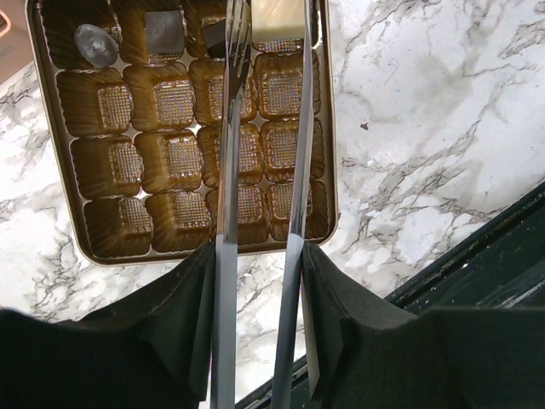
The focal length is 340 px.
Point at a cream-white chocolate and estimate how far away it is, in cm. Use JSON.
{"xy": [277, 17], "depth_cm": 14.9}
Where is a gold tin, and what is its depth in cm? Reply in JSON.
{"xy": [329, 170], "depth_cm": 22.9}
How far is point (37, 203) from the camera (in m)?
0.280
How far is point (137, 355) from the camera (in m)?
0.062
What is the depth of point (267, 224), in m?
0.280
